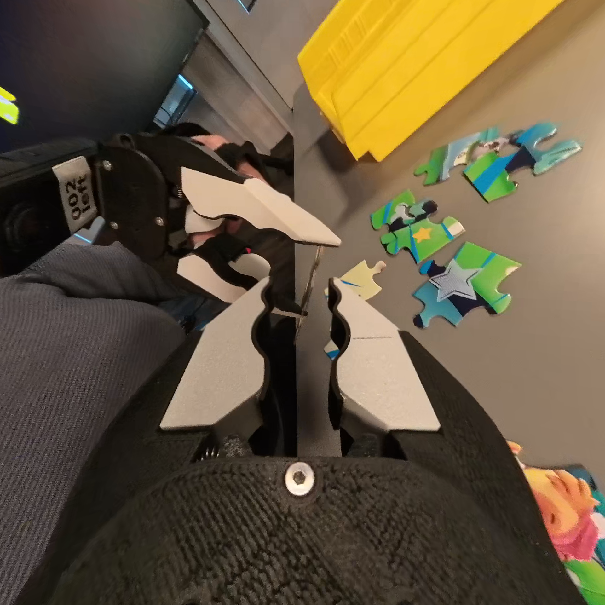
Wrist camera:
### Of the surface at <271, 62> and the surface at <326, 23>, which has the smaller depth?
surface at <326, 23>

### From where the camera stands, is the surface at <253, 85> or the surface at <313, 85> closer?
surface at <313, 85>

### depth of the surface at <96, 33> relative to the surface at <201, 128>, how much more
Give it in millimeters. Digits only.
824

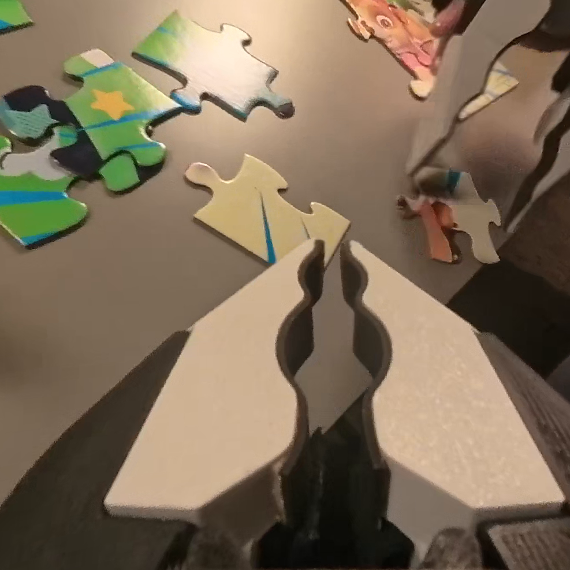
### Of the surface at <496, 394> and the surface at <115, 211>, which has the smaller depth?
surface at <496, 394>

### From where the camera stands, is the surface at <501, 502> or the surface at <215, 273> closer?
surface at <501, 502>

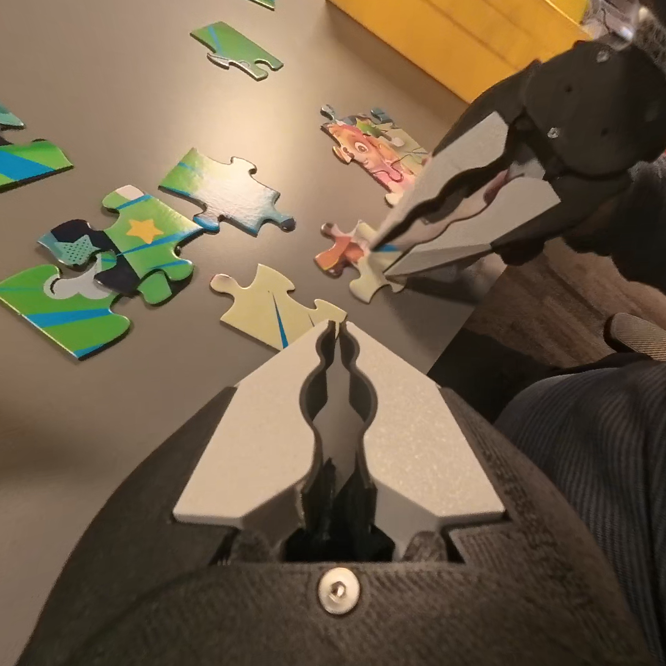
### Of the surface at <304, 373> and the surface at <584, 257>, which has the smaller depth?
surface at <304, 373>

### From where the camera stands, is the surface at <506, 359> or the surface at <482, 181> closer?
surface at <482, 181>

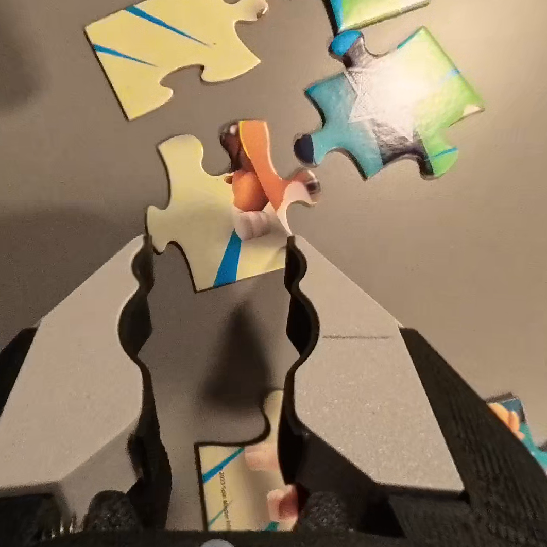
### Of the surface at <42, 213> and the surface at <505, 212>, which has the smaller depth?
surface at <42, 213>

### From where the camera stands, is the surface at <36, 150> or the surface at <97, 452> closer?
surface at <97, 452>

